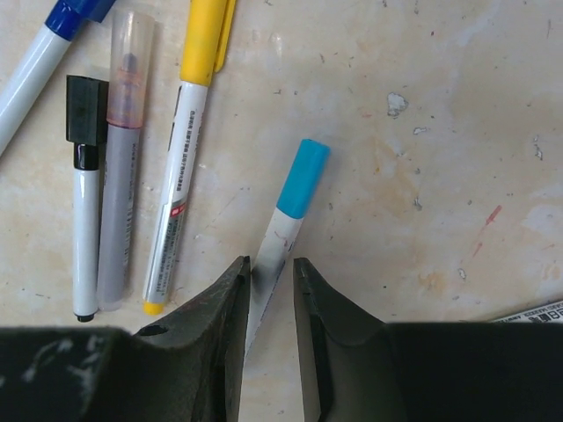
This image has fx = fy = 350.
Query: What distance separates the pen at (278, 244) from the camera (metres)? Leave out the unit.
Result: 0.141
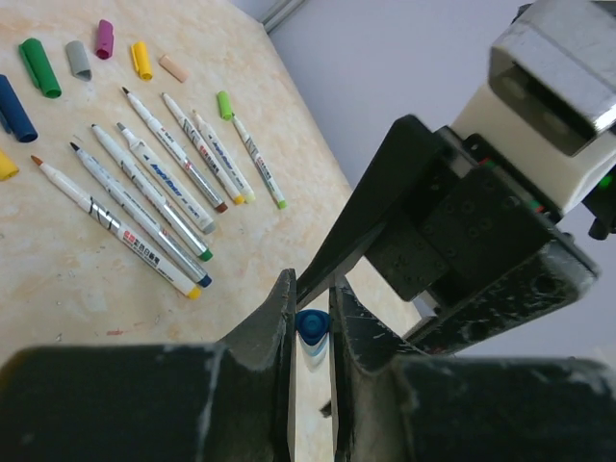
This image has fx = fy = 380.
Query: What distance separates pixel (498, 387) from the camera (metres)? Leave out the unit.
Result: 0.032
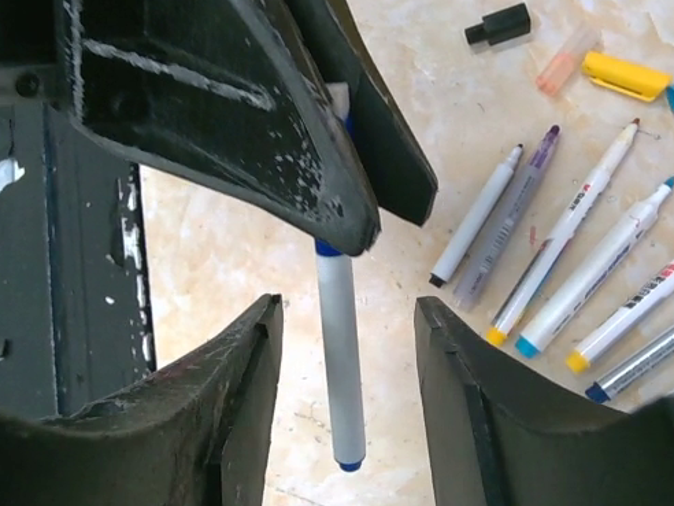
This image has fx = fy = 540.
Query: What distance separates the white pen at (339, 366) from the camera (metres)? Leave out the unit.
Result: 0.143
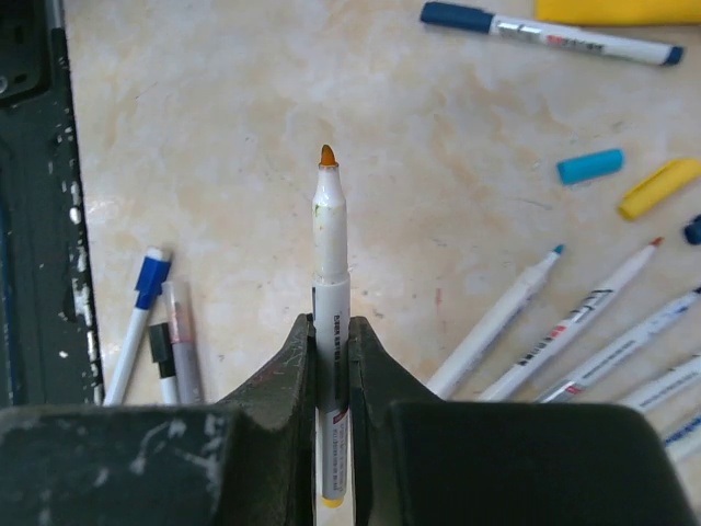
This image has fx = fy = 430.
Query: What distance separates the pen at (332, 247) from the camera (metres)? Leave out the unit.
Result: 0.126
